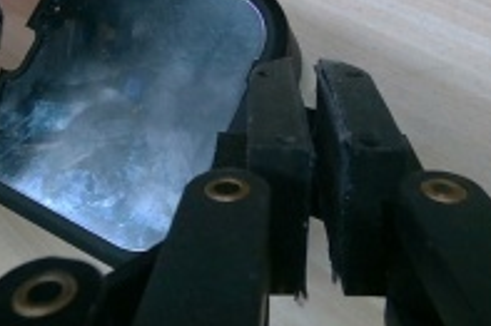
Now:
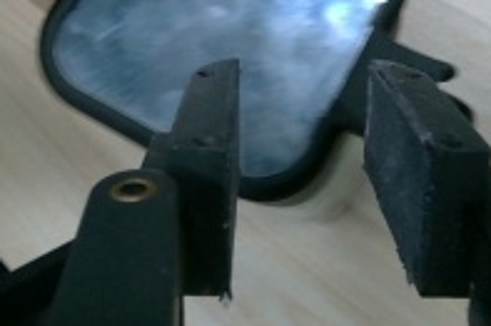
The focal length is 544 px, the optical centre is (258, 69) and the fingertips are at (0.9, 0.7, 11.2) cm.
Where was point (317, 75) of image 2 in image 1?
[197, 142]
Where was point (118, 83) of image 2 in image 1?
[27, 172]
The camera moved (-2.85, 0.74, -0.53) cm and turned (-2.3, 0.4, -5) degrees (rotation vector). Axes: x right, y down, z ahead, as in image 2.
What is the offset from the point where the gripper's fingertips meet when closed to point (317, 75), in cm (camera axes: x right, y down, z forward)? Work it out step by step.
Match in image 1: (197, 142)
Lens distortion: small
Without the rotation = (197, 142) rotated by (2.3, -0.4, 5) degrees = (188, 114)
Parallax in x = 188 - 317 = -129 px
Pixels from centre = 188 - 258 = -70 px
Depth = (focal length · move right - pixels from centre · move ahead) / parallax = (544 · (-2.85) - (-70) · (-0.53)) / (-129) = (-1550.4 - 37.1) / (-129) = -1587.5 / (-129) = 12.3 cm
Right of the camera = (x - centre x) · depth / focal length = (317 - 258) · 12.3 / 544 = 1.3 cm
Down from the camera = (y - centre y) · depth / focal length = (75 - 69) · 12.3 / 544 = 0.1 cm
Offset = (right, down, depth) - fingertips = (1.3, 0.1, 12.3) - (0.9, 0.7, 11.2) = (0.4, -0.6, 1.1) cm
Between the fingers? maybe
